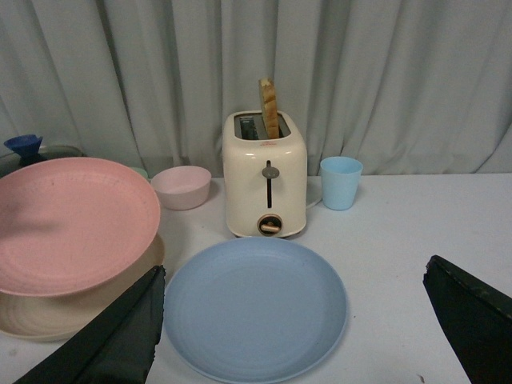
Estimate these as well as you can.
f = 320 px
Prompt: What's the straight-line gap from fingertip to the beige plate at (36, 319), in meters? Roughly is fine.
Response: 0.43 m.

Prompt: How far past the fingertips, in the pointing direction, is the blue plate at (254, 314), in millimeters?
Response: 194 mm.

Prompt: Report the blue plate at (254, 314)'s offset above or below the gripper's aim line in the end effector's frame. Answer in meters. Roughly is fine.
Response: Down: 0.26 m.

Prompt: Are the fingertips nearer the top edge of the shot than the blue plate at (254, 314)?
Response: Yes.

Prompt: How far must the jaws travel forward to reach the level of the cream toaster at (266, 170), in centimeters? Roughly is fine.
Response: 33 cm.

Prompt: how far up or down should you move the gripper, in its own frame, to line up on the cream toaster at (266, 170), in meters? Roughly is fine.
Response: Down: 0.12 m.

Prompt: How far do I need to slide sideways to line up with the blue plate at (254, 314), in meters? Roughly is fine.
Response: Left: 0.01 m.

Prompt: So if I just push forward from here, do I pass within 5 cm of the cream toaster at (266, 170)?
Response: No.

